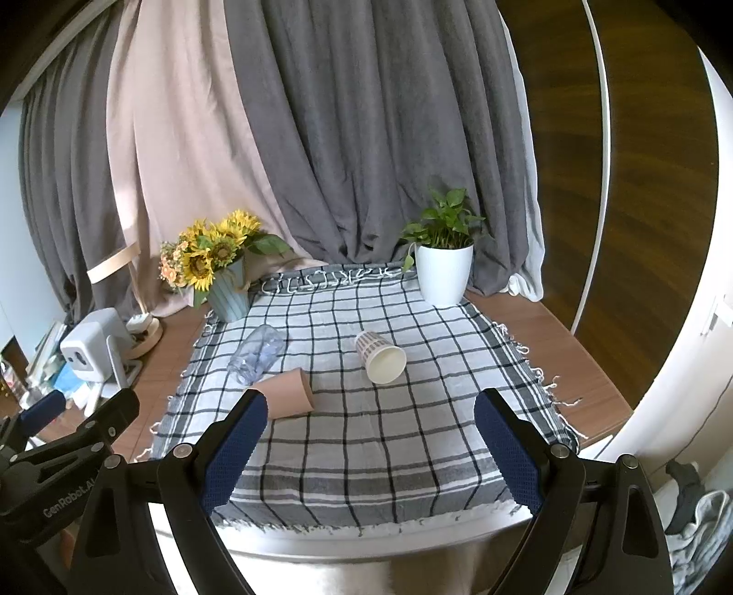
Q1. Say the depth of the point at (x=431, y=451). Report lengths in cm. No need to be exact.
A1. 36 cm.

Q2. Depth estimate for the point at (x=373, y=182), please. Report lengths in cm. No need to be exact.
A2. 62 cm.

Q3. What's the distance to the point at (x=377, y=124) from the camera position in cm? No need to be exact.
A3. 54 cm.

